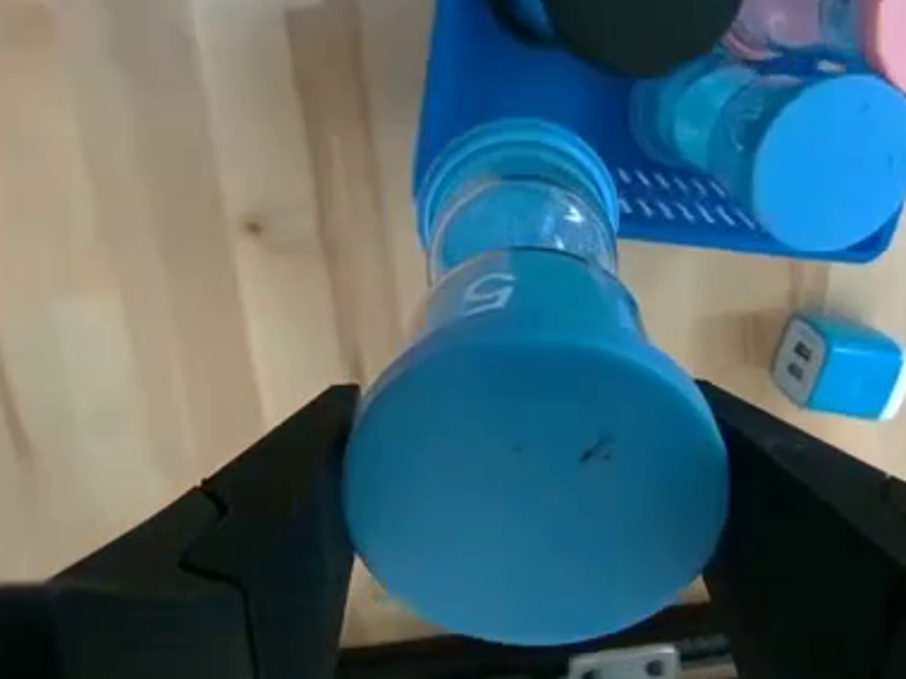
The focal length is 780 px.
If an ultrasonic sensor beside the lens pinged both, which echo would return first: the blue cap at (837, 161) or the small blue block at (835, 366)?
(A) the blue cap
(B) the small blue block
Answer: (A)
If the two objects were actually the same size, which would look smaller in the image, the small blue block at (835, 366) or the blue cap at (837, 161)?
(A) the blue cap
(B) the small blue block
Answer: (B)
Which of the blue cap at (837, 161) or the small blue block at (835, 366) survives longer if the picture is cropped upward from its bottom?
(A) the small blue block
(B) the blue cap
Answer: (B)
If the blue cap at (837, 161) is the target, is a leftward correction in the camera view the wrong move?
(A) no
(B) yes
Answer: (B)
